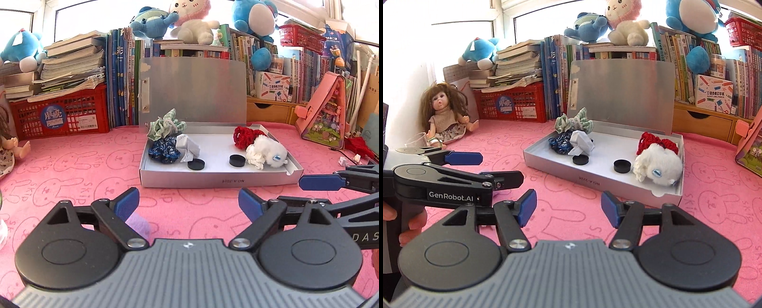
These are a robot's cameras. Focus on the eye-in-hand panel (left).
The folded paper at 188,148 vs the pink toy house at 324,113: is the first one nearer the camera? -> Yes.
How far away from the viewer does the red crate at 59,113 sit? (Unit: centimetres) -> About 41.1 centimetres.
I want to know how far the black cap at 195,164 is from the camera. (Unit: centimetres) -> About 32.9 centimetres.
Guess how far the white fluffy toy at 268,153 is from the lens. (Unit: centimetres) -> About 31.6 centimetres.
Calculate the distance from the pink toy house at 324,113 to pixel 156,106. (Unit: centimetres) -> About 52.0 centimetres.
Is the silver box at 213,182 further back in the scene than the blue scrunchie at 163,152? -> No.
